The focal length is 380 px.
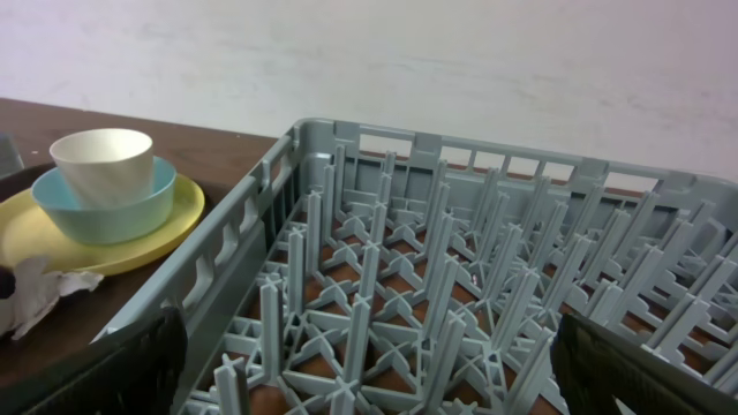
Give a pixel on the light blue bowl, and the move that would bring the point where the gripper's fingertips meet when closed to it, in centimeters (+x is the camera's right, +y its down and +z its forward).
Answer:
[104, 208], offset (-23.3, -3.3, 23.7)

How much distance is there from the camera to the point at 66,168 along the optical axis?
12.20 inches

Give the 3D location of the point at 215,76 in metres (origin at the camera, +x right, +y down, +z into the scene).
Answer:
(-0.240, -0.206, 0.594)

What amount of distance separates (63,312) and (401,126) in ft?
1.55

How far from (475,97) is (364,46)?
0.590 ft

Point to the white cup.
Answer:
(103,161)

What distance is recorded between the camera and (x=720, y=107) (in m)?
0.52

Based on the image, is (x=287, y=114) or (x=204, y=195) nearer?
(x=204, y=195)

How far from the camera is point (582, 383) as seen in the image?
0.08 m

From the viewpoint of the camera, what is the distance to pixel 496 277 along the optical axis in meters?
0.33

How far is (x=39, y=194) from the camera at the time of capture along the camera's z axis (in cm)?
33.0

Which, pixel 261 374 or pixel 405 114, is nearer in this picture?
pixel 261 374

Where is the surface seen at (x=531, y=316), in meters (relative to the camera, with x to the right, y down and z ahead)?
(0.138, 0.092, 0.311)

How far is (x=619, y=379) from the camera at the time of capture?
71 mm

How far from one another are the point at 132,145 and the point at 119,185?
50 mm

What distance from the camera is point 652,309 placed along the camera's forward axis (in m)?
0.36

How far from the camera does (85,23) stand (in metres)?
0.58

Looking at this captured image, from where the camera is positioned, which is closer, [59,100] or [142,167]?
[142,167]

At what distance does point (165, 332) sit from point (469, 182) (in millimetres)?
391
